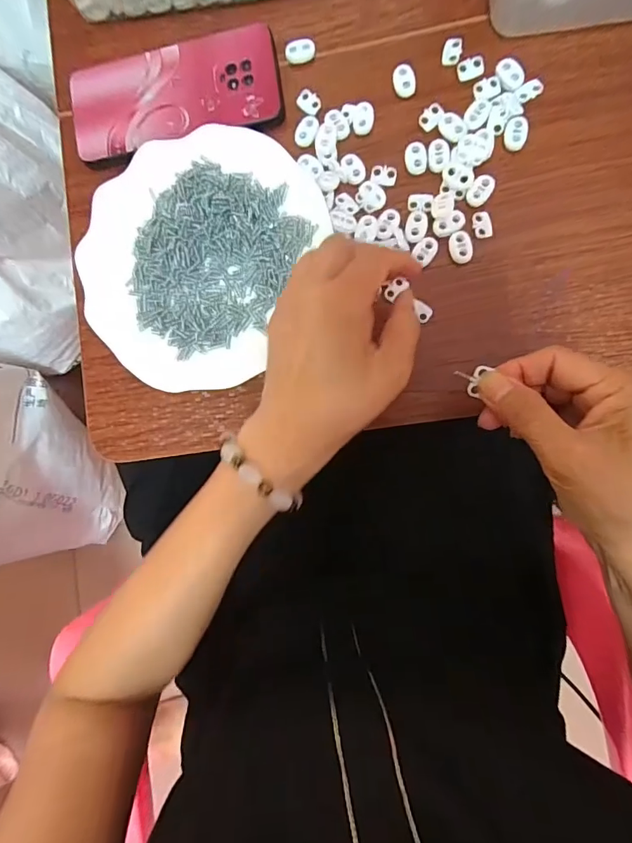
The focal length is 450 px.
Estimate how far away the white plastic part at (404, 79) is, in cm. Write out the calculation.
Edge pixels: (404, 63), (404, 99)
True size across the line of sight ~ 2.7 cm
Size in pixels = 99 - 63 = 36 px
Depth = focal length * true size / size in pixels = 450 * 2.7 / 36 = 33.8 cm
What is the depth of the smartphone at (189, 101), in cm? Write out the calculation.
Edge pixels: (72, 115), (278, 67)
True size across the line of sight ~ 16.3 cm
Size in pixels = sqrt((278 - 72)**2 + (115 - 67)**2) = 212 px
Depth = focal length * true size / size in pixels = 450 * 16.3 / 212 = 34.6 cm
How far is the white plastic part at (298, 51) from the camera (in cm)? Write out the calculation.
Edge pixels: (284, 51), (315, 51)
True size across the line of sight ~ 2.4 cm
Size in pixels = 315 - 284 = 31 px
Depth = focal length * true size / size in pixels = 450 * 2.4 / 31 = 34.8 cm
